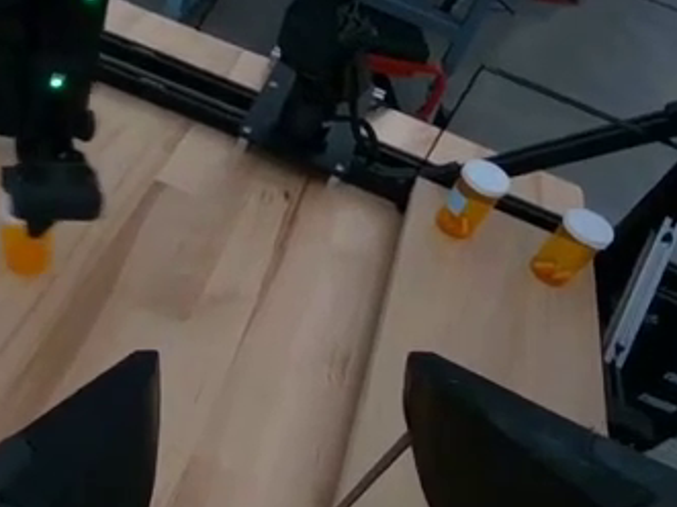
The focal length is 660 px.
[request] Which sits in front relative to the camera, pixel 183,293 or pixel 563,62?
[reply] Pixel 183,293
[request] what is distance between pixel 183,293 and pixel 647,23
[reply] 449.0 cm
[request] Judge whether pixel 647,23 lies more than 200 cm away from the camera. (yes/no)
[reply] Yes
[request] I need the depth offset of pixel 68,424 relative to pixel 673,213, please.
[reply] -64.4 cm
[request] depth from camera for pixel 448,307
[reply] 60.5 cm
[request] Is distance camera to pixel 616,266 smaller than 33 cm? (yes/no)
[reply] No
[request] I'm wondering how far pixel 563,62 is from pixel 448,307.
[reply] 324.9 cm
